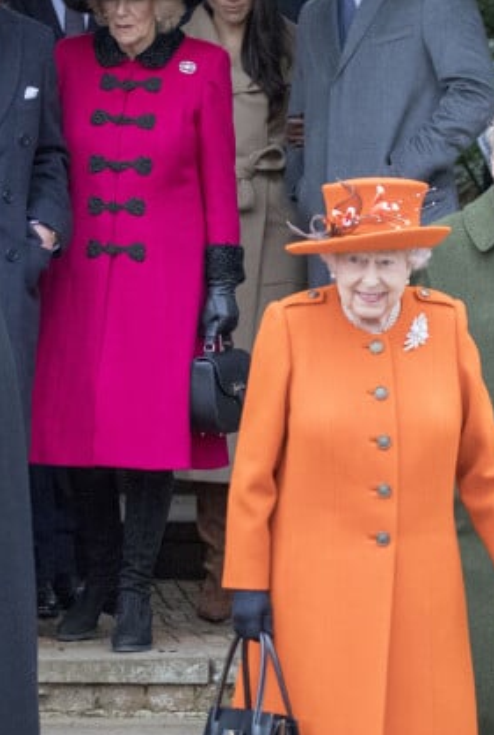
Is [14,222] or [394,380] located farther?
[14,222]

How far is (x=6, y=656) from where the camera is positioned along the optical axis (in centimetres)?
1293

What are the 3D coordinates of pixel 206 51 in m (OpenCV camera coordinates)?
(-0.11, -0.86, 16.21)

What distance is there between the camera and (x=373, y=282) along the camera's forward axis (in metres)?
12.0

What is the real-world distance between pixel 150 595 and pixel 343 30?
63.2 inches

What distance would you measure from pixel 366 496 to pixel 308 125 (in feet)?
13.1

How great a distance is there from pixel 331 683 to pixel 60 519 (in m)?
5.09

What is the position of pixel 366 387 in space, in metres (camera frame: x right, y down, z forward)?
(0.24, 0.04, 12.15)

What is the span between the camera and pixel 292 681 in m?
12.1

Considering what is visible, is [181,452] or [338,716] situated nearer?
[338,716]

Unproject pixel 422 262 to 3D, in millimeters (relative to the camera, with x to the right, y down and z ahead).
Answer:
(360, -214, 12214)

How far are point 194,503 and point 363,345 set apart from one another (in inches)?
282

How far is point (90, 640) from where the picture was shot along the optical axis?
1613cm

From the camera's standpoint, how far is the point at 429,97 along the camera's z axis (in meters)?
15.7

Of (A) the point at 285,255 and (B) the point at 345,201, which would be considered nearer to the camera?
(B) the point at 345,201

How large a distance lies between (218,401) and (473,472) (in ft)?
10.5

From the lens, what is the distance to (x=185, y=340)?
15960 millimetres

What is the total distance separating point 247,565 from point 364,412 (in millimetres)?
408

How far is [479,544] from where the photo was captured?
43.6ft

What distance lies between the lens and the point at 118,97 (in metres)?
16.1

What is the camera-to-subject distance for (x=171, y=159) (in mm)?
15939
